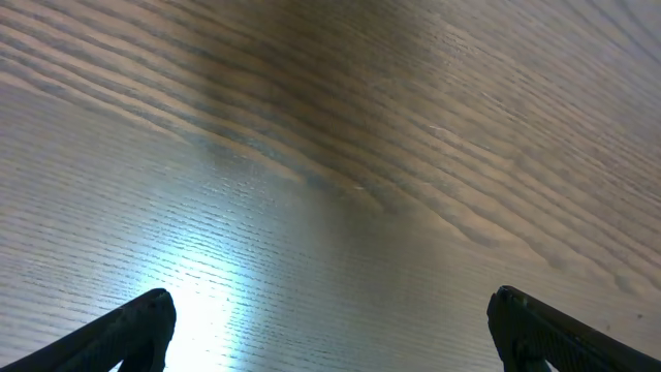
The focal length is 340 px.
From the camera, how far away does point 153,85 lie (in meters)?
0.20

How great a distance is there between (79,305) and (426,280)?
0.764ft

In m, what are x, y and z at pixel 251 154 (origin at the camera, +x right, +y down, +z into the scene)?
(-0.052, -0.020, 0.216)

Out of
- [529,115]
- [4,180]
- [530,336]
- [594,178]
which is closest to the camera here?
[530,336]

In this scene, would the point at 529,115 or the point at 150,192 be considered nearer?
the point at 150,192

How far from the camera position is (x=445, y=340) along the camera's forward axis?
0.27 meters

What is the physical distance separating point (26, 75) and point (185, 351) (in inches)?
7.40

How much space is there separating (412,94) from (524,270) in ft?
0.58

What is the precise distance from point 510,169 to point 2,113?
33.4 centimetres

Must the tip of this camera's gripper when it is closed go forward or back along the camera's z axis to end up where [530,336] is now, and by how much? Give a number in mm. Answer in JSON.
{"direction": "back", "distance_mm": 18}

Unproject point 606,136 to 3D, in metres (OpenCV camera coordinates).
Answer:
(0.235, -0.042, 0.285)

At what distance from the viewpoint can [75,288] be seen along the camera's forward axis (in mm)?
200

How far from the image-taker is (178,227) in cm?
21.1

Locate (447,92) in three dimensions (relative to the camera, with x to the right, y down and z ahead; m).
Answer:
(0.084, -0.068, 0.244)

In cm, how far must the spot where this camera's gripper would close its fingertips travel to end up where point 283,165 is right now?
13.9

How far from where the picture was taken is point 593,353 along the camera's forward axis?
2.37 inches

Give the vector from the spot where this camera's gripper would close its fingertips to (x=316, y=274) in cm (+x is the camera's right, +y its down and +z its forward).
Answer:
(-1.1, 2.8, 14.1)

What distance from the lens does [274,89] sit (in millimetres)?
215

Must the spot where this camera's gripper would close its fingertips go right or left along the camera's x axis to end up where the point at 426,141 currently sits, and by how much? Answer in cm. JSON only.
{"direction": "right", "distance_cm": 6.9}

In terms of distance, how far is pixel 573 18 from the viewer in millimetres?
263

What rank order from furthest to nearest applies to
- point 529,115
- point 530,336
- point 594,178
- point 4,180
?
point 594,178
point 529,115
point 4,180
point 530,336

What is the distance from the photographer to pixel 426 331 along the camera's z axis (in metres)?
0.26

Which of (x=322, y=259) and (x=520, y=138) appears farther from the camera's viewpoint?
(x=520, y=138)

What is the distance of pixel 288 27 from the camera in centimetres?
21.2

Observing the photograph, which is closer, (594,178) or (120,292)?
(120,292)

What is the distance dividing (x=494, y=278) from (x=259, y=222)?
194 mm

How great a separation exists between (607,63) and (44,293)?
1.443ft
